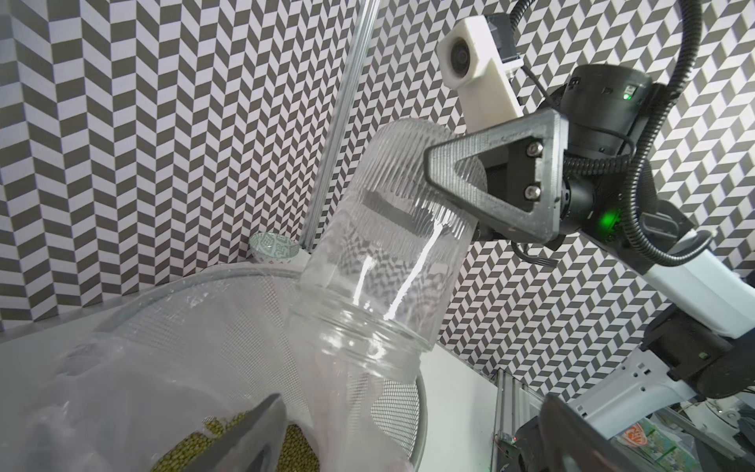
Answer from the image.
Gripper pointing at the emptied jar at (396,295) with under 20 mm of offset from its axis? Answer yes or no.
Yes
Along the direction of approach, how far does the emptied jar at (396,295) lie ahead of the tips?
Close to 1.8 in.
